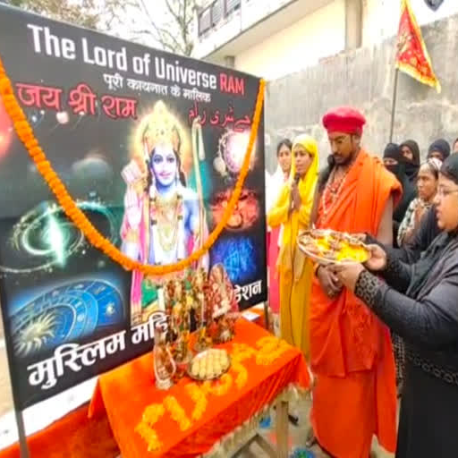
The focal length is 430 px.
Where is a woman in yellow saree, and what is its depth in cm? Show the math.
Location: (289, 250)
Edge pixels: (300, 136), (307, 360)
Size in pixels = √((307 − 300)² + (360 − 136)²) = 224 px
Actual size ≈ 153.2 cm
Depth = focal length × actual size / size in pixels = 430 × 153.2 / 224 = 294.1 cm
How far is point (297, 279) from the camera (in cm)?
280.4
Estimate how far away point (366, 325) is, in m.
2.360
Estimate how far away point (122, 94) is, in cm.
177.3
